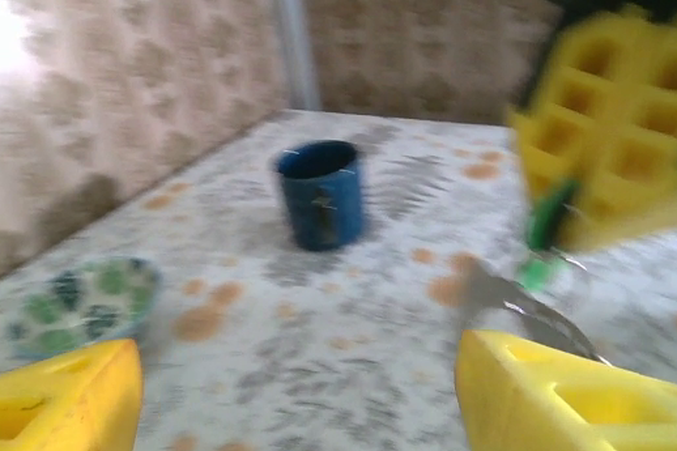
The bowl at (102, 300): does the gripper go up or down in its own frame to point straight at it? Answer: down
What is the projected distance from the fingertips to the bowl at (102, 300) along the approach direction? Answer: 29.6 centimeters
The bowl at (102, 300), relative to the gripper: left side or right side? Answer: left
